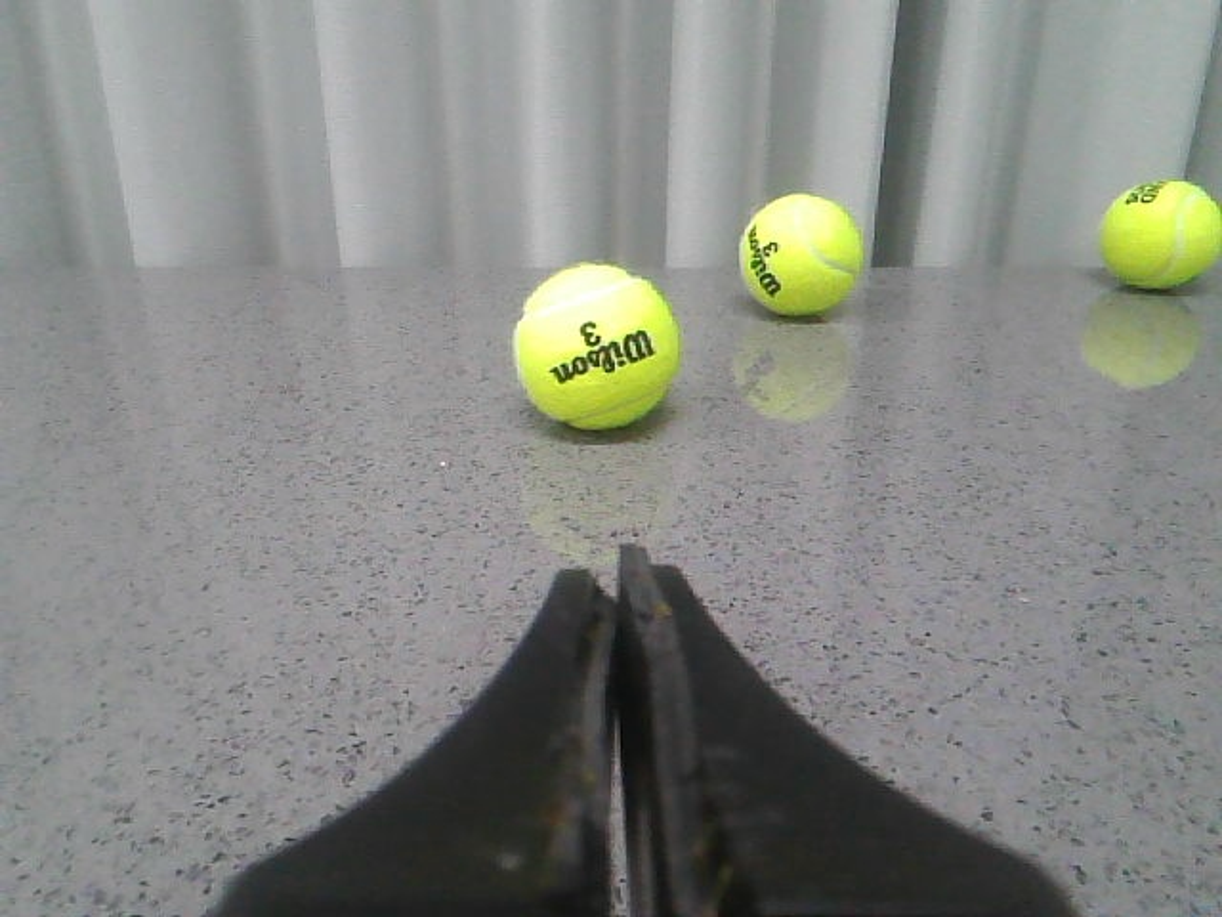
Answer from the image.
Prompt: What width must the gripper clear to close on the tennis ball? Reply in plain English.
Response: Best guess: 6 cm.

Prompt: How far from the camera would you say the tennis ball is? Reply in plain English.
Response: Roughly 35 cm from the viewpoint.

